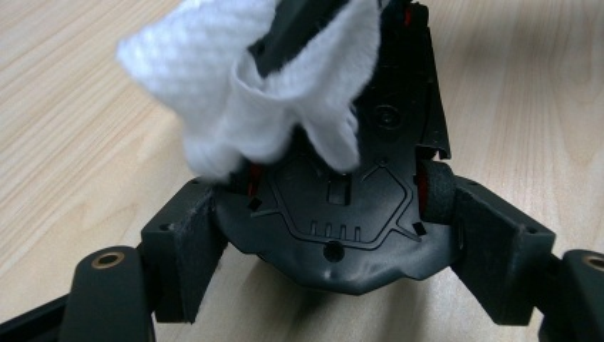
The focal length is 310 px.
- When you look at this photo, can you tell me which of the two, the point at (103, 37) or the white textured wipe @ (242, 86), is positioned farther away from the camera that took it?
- the point at (103, 37)
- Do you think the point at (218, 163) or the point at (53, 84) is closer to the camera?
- the point at (218, 163)
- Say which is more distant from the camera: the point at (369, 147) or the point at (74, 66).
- the point at (74, 66)
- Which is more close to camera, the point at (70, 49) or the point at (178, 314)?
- the point at (178, 314)
